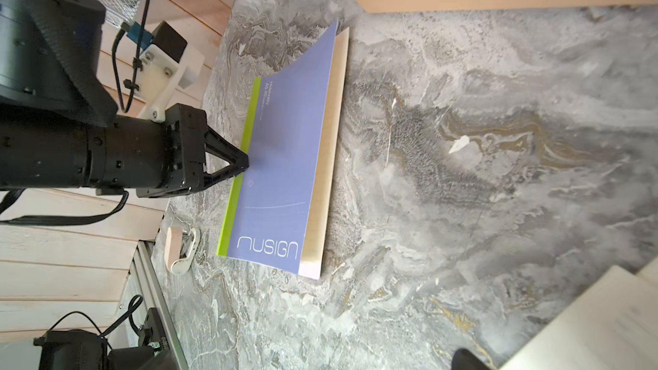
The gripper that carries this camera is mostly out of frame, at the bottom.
Sideways and up-down adjustment to point the claw at the green strip near x=257, y=84?
Answer: 8.3 cm left, 5.5 cm up.
Ignoring left-right and up-down, how far ahead of the fingers along the approach axis is the green strip near x=257, y=84?
Answer: About 35.1 cm.
